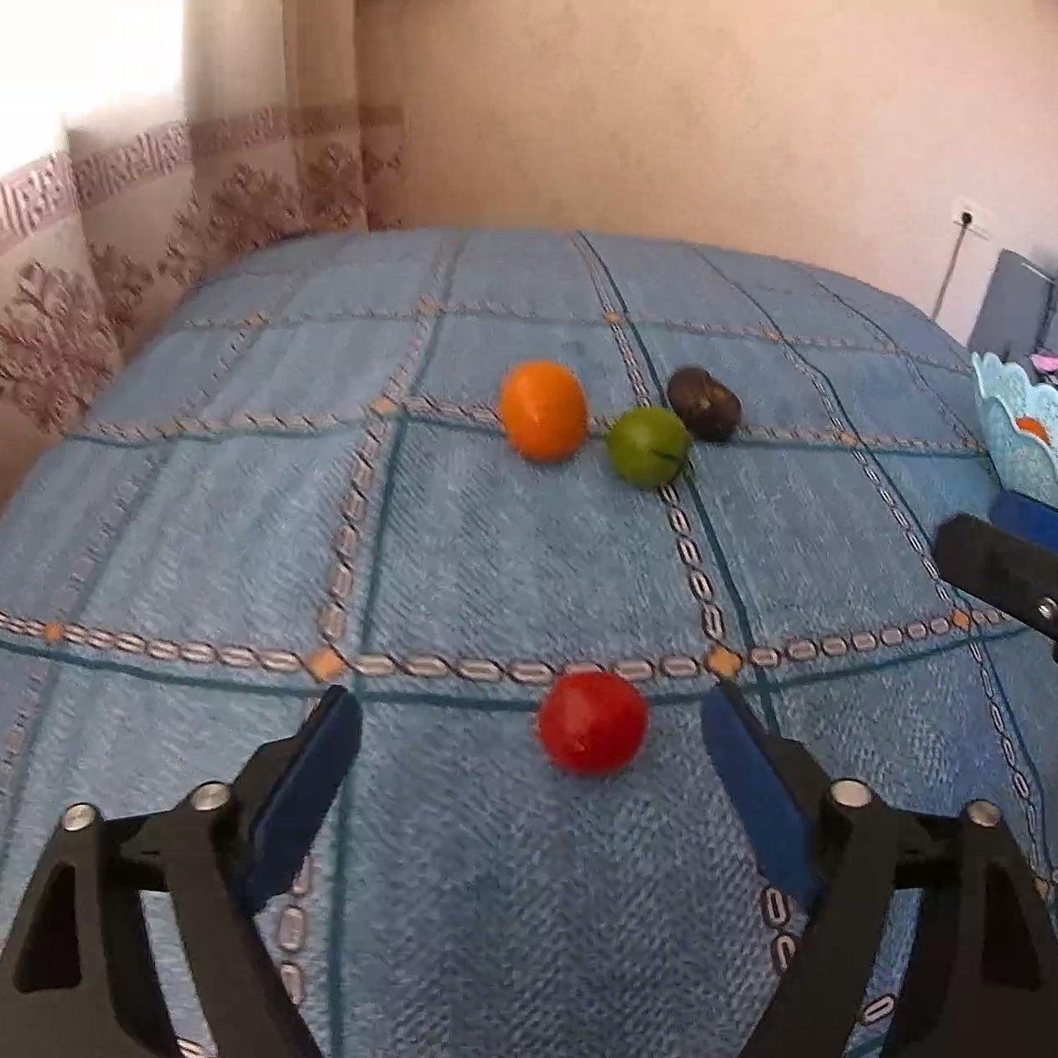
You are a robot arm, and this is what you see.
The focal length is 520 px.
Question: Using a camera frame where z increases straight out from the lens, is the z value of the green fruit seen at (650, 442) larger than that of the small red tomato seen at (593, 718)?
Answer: Yes

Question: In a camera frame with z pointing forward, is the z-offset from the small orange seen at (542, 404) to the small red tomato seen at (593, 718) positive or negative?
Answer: Negative

